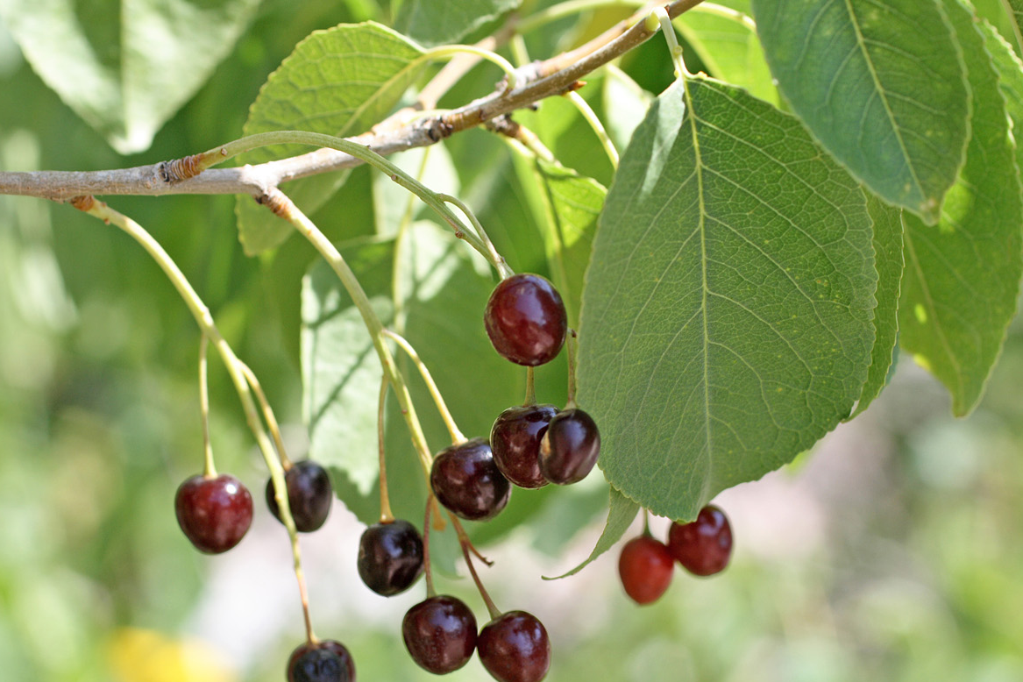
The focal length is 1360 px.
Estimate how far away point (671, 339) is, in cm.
12.6
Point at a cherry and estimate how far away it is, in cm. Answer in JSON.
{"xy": [526, 320], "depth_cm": 11.9}
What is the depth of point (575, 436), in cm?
11.6
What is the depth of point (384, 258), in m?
0.176
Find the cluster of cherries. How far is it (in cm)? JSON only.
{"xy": [465, 495], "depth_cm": 12.6}
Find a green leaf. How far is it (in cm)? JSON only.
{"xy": [722, 300], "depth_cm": 12.5}
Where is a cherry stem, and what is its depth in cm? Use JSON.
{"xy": [229, 361], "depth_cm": 14.2}
